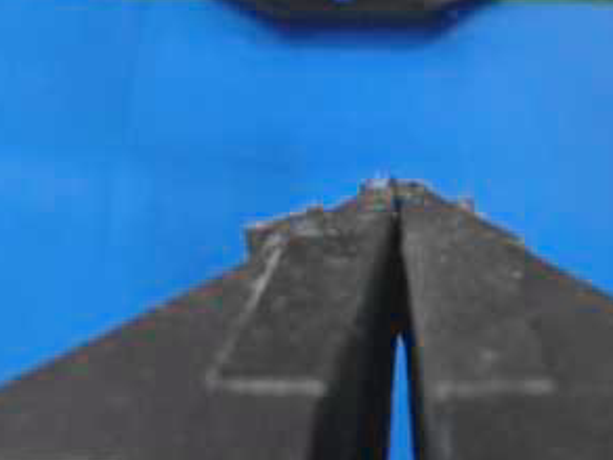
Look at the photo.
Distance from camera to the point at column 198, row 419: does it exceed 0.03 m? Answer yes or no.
Yes.
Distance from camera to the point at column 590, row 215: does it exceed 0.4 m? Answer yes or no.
Yes.
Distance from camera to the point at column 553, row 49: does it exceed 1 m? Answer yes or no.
No.
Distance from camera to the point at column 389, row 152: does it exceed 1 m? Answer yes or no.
No.
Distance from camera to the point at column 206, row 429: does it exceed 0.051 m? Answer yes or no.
Yes.
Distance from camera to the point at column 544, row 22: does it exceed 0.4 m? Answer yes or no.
Yes.
